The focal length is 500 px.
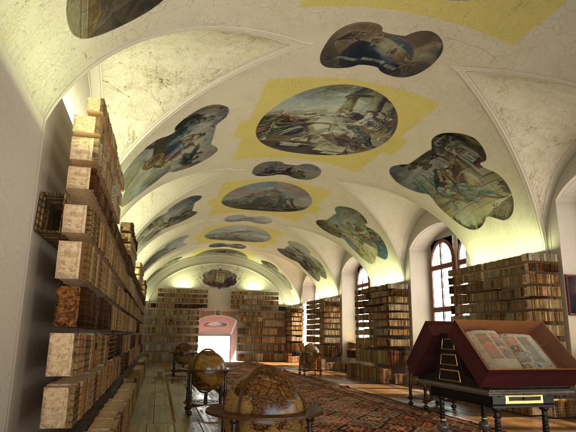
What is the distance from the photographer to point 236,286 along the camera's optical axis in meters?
36.1

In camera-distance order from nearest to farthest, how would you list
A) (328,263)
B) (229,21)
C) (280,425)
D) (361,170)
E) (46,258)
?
(280,425)
(46,258)
(229,21)
(361,170)
(328,263)

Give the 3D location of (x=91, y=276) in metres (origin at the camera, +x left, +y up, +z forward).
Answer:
(2.52, -0.65, 6.42)

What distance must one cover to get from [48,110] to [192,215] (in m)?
16.1

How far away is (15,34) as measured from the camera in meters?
4.44

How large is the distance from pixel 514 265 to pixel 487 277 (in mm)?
931

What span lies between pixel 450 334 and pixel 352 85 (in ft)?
23.8

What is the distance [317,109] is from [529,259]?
6.48m

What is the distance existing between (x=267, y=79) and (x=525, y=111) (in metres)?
5.92

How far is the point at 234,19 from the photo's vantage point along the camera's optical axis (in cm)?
812

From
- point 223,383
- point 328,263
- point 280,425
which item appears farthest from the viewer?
point 328,263

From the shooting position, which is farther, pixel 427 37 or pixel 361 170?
pixel 361 170

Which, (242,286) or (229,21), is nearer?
(229,21)

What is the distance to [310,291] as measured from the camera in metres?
35.3

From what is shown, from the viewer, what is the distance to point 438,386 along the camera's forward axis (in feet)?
20.9

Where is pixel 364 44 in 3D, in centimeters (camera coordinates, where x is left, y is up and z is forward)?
(-153, 364, 1002)

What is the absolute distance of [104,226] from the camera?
7606mm

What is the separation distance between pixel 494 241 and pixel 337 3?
9.16 m

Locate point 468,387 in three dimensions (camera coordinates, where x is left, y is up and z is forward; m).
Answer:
(-2.10, -1.88, 5.80)

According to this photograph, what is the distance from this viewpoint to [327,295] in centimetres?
2963

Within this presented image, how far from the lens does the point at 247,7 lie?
7.92 m

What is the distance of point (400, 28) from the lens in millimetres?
9491

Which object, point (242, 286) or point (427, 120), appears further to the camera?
point (242, 286)
